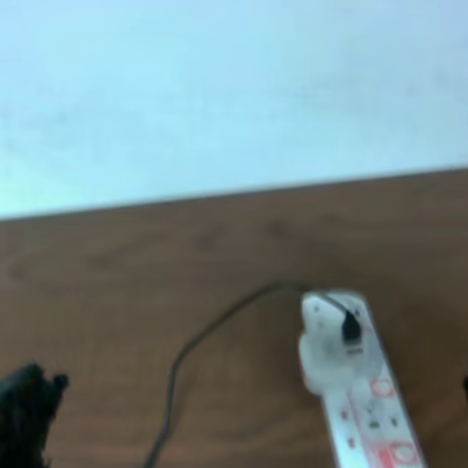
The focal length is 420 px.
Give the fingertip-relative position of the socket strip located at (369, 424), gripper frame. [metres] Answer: Getting the fingertips onto the socket strip requires moving 0.105 meters right, 0.222 meters down and 0.182 meters forward.
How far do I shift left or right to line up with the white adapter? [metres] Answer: Taken left-right from the claw, the white adapter is located 0.085 meters right.
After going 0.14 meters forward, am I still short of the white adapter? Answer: Yep
